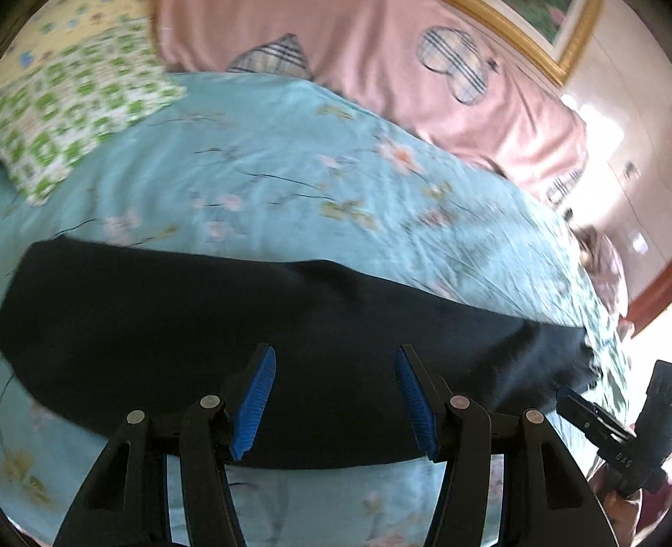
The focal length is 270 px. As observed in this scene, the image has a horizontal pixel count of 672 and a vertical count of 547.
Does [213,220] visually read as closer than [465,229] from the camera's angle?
Yes

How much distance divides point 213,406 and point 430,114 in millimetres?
632

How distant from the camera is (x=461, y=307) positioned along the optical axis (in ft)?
0.866

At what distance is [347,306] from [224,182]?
20.0 centimetres

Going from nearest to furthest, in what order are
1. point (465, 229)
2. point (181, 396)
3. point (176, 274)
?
point (181, 396) < point (176, 274) < point (465, 229)

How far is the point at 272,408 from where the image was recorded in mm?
156

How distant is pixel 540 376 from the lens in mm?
230

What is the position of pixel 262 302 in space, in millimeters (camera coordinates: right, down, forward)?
(-55, 21, 195)

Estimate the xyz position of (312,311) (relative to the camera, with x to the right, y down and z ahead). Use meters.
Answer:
(-0.018, 0.029, 0.205)

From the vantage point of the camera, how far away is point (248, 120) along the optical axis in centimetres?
36.8

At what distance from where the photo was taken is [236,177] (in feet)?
0.947

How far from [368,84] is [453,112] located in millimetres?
208

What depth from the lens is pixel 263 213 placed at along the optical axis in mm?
271

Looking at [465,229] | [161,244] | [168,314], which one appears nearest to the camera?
[168,314]

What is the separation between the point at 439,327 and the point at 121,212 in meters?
0.342

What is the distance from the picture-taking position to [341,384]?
18.1cm

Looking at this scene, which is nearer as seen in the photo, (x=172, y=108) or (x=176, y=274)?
(x=176, y=274)

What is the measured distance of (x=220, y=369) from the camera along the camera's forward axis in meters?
0.156

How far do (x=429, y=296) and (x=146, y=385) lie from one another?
0.844ft

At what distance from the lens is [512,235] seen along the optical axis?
1.409ft

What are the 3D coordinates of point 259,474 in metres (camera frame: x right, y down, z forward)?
(-0.049, 0.129, 0.132)

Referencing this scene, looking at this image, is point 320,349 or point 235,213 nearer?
point 320,349

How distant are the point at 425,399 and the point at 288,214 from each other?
0.244 meters
